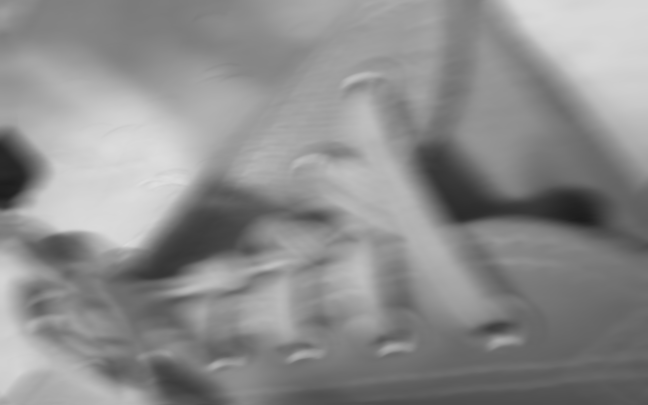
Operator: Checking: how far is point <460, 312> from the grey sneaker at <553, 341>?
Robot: 1.2 centimeters.
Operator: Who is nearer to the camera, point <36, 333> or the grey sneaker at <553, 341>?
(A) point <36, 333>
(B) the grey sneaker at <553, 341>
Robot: B
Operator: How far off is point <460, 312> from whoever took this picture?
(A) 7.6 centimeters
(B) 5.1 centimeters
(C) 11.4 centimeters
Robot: A
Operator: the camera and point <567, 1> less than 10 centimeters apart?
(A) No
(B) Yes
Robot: B
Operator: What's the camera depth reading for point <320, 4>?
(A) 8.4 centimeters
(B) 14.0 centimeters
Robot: B
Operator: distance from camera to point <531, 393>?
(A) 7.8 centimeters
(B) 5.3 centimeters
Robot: A
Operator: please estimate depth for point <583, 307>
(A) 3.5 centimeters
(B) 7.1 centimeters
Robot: B
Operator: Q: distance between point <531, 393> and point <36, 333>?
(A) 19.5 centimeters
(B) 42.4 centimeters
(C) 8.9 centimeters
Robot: C
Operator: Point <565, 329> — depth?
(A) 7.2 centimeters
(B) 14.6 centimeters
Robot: A
